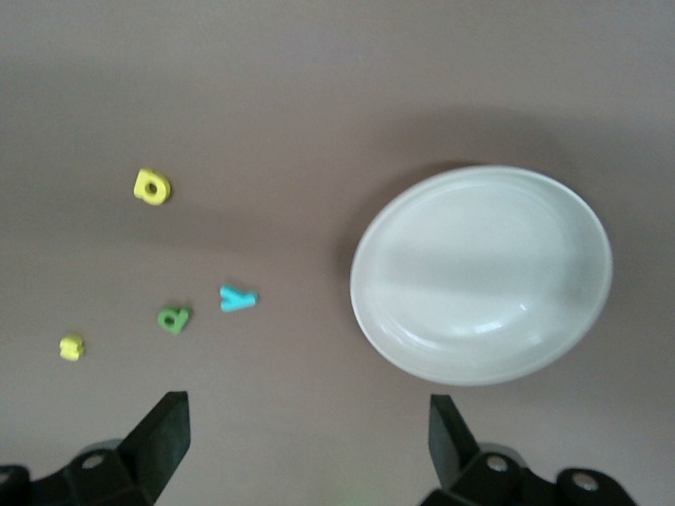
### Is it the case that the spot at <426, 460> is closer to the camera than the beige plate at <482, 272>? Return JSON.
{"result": false}

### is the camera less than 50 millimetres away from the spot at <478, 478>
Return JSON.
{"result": false}

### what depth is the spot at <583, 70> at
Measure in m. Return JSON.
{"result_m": 0.267}

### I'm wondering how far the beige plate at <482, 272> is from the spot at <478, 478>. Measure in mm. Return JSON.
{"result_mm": 255}

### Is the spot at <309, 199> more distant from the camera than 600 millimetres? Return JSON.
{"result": false}

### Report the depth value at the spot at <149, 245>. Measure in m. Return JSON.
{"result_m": 0.360}

